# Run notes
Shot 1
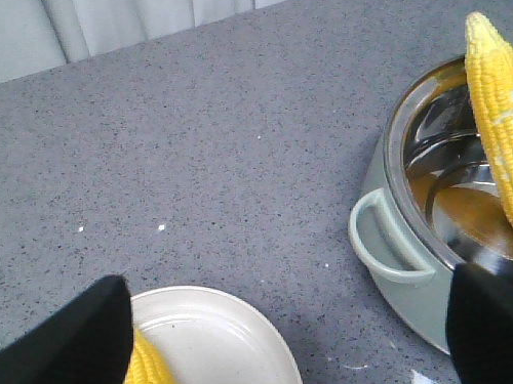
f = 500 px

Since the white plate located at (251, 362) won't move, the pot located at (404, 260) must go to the left in the image to meet it.
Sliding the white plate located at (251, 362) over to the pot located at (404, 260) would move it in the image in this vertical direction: up.
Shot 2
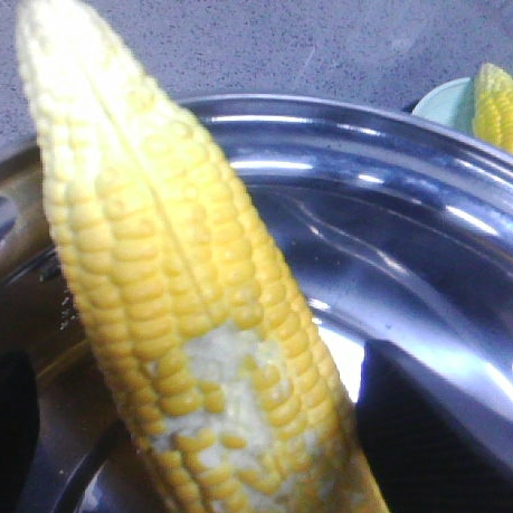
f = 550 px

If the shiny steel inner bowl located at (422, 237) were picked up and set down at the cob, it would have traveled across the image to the left.
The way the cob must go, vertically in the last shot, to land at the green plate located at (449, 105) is up.
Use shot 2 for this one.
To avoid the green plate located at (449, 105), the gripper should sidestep left.
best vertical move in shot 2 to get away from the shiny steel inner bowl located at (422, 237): down
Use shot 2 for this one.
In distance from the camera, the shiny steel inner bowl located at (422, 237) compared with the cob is farther.
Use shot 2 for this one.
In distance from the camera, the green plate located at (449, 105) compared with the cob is farther.
